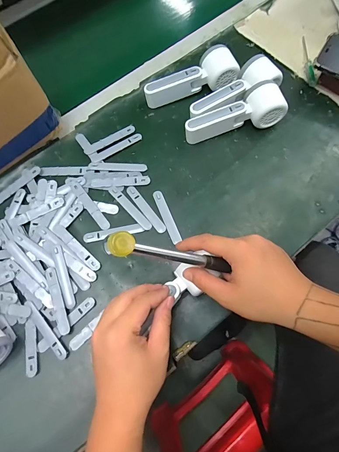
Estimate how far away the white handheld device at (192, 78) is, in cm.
49.4
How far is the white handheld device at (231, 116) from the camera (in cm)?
46.6
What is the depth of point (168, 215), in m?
0.435
